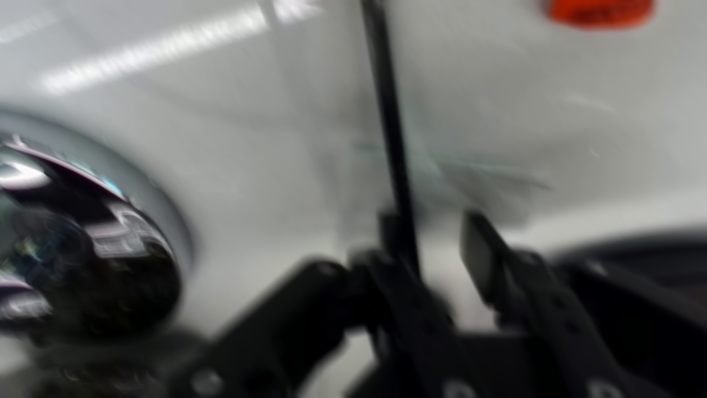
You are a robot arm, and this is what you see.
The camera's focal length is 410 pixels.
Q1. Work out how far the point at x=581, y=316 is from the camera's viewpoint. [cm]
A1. 9.1

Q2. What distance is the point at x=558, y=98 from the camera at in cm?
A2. 14.1

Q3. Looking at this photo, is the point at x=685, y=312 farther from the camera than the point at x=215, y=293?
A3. No.

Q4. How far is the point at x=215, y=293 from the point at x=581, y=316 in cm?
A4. 17.4

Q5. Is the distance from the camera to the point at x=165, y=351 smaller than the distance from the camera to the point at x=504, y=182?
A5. No.

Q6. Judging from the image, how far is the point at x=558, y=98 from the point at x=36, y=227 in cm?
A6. 21.0

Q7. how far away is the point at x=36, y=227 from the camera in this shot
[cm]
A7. 16.8

